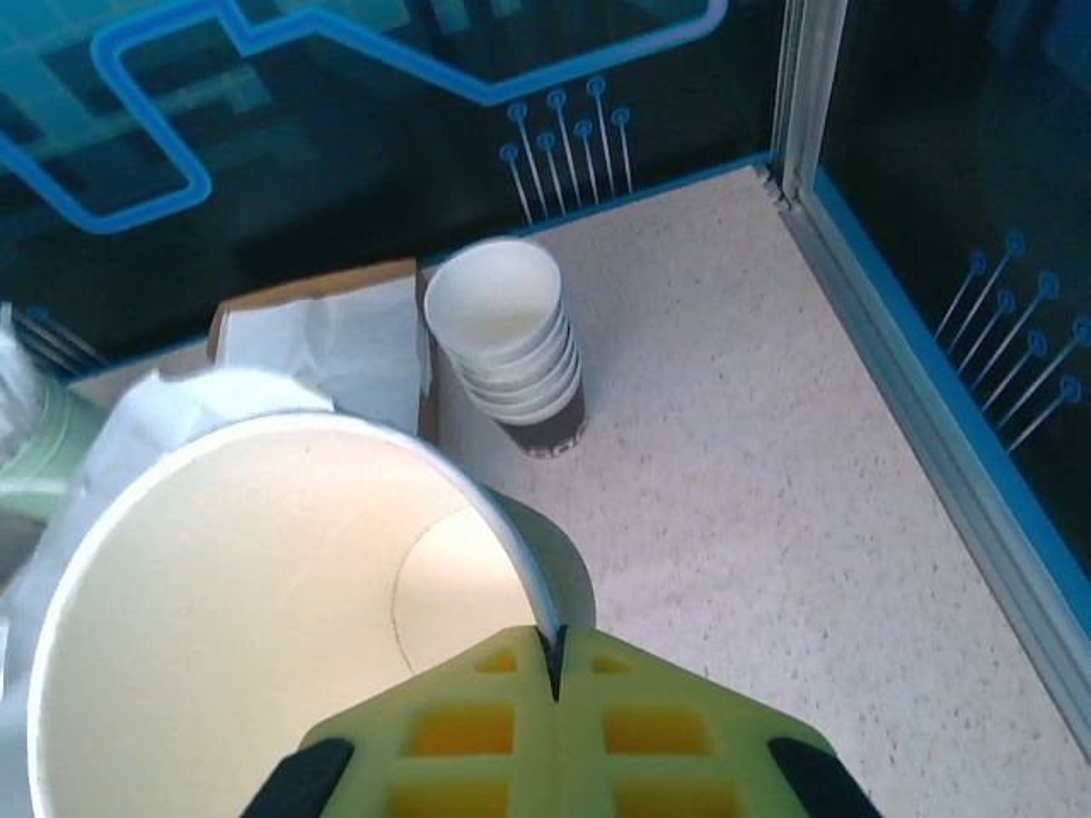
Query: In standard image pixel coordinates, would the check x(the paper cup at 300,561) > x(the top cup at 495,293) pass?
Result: no
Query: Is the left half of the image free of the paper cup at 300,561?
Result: no
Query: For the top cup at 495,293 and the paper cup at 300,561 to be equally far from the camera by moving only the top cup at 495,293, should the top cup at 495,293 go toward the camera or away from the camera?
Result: toward the camera
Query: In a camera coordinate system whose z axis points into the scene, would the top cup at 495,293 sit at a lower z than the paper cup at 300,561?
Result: no
